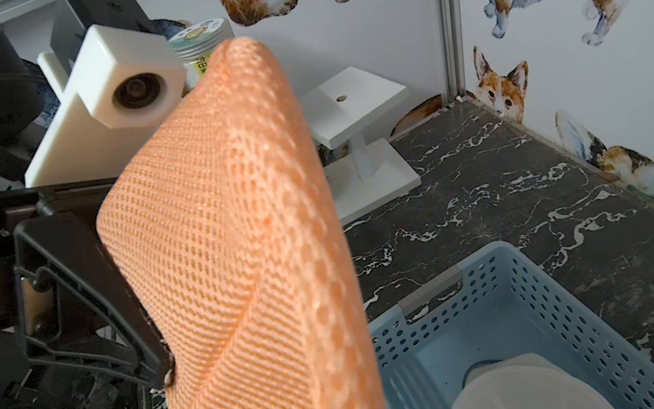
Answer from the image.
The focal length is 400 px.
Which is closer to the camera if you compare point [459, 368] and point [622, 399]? Comparing point [459, 368] and point [622, 399], the smaller distance from the camera belongs to point [622, 399].
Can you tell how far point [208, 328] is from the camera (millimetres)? In this image, the depth of point [208, 328] is roughly 130 millimeters.
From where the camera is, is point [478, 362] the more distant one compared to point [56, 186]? yes
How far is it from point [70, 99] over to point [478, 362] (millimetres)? The vector from point [70, 99] to point [478, 362] has a length of 438 millimeters.
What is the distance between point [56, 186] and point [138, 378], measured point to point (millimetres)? Between point [56, 186] and point [138, 378], the distance is 91 millimeters.
